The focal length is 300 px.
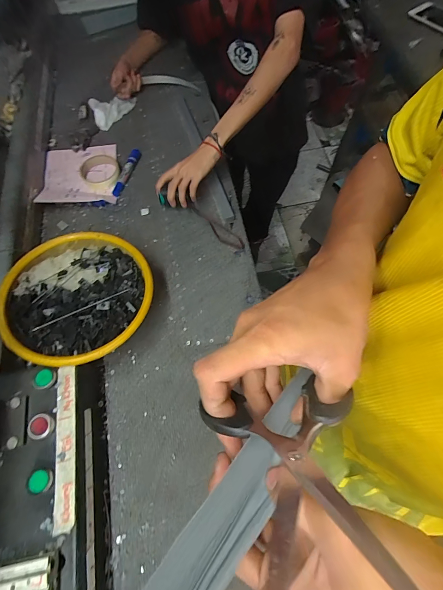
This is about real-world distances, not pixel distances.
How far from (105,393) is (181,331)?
0.156 metres

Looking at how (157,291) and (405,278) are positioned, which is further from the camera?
(157,291)

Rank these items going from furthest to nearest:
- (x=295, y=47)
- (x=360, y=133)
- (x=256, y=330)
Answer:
(x=360, y=133) > (x=295, y=47) > (x=256, y=330)

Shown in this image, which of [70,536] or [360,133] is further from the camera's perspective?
[360,133]

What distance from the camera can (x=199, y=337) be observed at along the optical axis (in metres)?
0.535

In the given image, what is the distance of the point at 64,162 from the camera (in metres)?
0.662

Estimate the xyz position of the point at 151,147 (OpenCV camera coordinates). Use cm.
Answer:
(-16.7, -35.3, 70.2)

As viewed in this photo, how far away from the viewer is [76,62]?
0.841 metres

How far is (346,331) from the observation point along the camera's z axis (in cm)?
20.0

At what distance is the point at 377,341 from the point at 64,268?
476 millimetres

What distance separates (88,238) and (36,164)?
250 millimetres

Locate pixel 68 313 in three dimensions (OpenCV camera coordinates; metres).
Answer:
(-0.233, 0.027, 0.455)

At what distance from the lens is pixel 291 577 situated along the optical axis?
17.7cm

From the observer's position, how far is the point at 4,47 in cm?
56.9

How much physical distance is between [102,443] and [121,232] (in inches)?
14.82

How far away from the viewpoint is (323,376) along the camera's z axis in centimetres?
20.4

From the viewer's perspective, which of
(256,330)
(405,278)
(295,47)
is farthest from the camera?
(295,47)

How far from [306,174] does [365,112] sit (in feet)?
3.370

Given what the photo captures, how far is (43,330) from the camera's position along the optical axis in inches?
17.25

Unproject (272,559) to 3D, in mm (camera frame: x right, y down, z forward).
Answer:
(30, 156, 191)

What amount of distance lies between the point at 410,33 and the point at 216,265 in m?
0.789

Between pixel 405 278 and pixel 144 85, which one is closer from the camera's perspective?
pixel 405 278

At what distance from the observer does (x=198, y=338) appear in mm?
534
